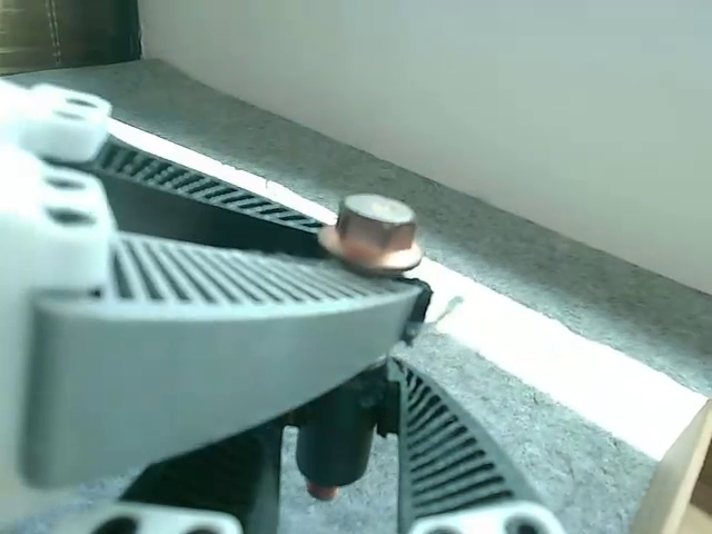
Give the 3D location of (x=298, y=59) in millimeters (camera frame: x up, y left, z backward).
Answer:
(229, 77, -553)

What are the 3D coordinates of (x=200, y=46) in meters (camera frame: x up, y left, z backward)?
(0.277, 0.210, -0.630)

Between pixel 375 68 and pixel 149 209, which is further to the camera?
pixel 375 68

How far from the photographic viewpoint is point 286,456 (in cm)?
23.5

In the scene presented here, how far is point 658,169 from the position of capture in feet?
1.312

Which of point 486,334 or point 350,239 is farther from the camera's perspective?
point 486,334

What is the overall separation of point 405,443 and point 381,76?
46.6cm

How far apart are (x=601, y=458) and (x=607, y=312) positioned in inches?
5.49

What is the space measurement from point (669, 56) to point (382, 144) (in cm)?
26.6

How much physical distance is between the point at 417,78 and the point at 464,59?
0.050m

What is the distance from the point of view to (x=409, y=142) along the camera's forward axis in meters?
0.515

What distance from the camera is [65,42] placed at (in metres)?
0.627

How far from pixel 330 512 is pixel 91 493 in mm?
97

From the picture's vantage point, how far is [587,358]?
0.325m

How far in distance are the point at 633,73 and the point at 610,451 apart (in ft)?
0.924

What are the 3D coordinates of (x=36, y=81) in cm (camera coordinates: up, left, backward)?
(21.2, 37.9, -57.0)

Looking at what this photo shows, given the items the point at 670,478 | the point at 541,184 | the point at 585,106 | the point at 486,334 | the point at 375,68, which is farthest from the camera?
the point at 375,68

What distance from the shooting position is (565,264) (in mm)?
417

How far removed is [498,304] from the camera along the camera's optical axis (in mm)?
359

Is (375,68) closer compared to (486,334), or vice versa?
(486,334)

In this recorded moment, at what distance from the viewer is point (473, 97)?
1.510ft

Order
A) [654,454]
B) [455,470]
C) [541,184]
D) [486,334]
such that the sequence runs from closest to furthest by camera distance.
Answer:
[455,470], [654,454], [486,334], [541,184]

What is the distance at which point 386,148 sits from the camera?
21.01 inches
